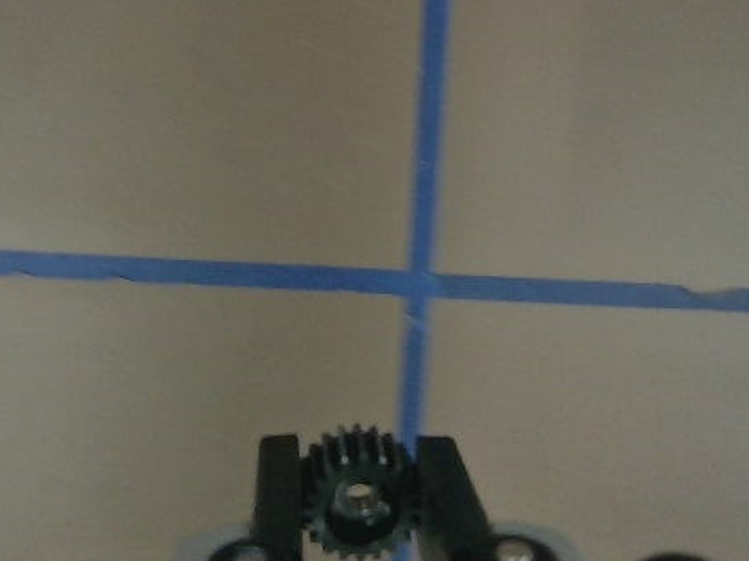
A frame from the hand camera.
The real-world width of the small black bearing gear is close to 0.019 meters.
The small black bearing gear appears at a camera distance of 0.154 meters.
